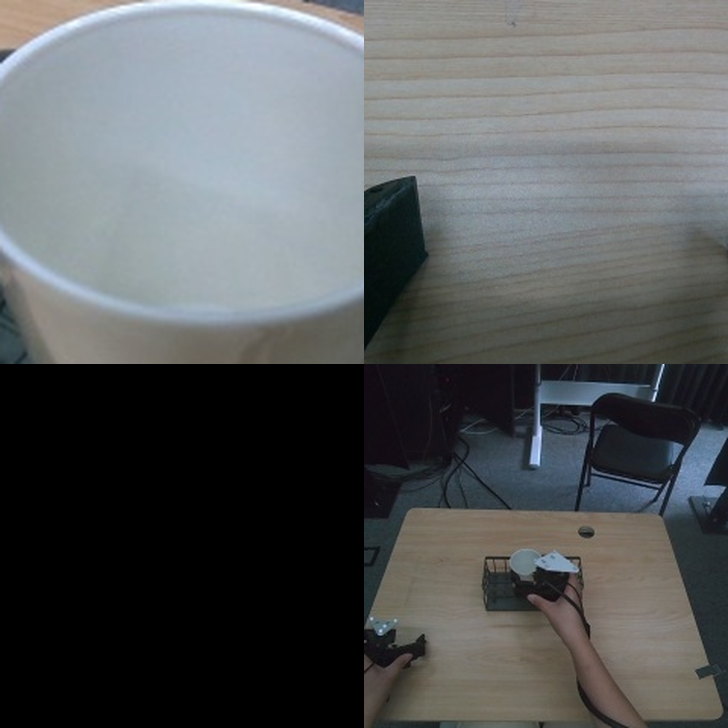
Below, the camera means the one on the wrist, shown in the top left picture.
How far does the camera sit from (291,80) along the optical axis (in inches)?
4.15

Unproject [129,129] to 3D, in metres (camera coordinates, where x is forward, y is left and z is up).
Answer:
(0.116, 0.010, 0.010)

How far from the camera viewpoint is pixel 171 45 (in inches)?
4.18

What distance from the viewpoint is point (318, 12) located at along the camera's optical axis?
41.1 cm

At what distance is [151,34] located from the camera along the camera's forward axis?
0.10 m

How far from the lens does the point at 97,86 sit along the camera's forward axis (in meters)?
0.10

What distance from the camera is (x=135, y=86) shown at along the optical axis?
110 mm

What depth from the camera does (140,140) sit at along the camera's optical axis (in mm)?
119

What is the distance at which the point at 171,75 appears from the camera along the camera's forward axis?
11.1 cm

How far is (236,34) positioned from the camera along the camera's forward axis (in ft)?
0.34
